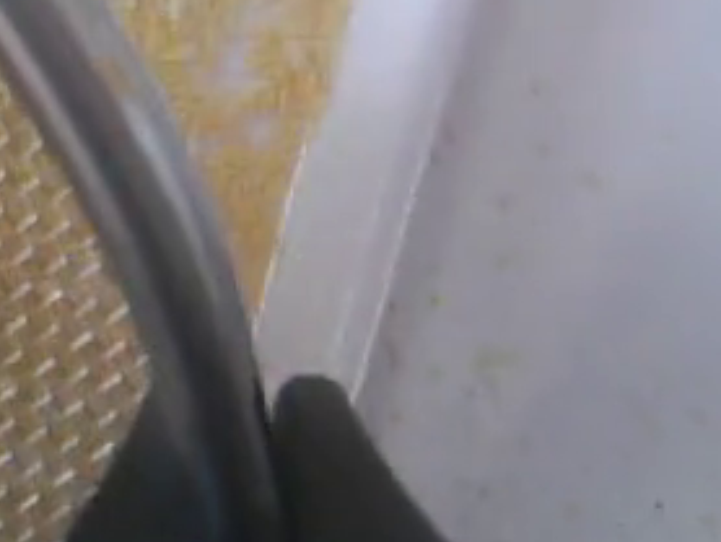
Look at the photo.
What's the depth of pixel x=398, y=283 in this frame in centimetres? Answer: Approximately 19.3 centimeters.
If I drew a straight line from pixel x=208, y=1 to pixel x=654, y=348, how long would it be in centimetres? Answer: Approximately 8.5 centimeters.
what depth is pixel x=208, y=1 at
Report lengths in centimetres. Answer: Approximately 17.7 centimeters.
At what distance from the camera does pixel x=654, y=348 appear in centimetres? Answer: Approximately 20.1 centimeters.
At what distance from the camera does pixel x=520, y=488 appear in centimetres? Answer: Approximately 20.4 centimeters.
